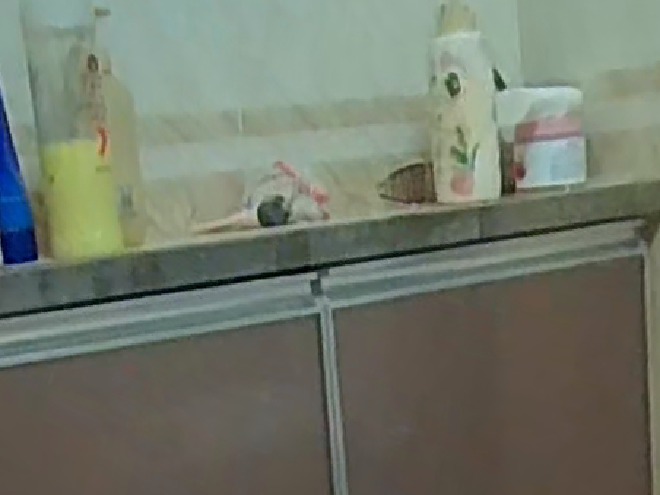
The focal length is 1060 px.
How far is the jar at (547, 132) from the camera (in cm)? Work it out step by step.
Edge pixels: (541, 86), (541, 189)
Real span ≈ 10.4 cm
Span in pixels = 189 - 86 = 103 px
Depth = focal length × real span / span in pixels = 1060 × 10.4 / 103 = 107.0 cm
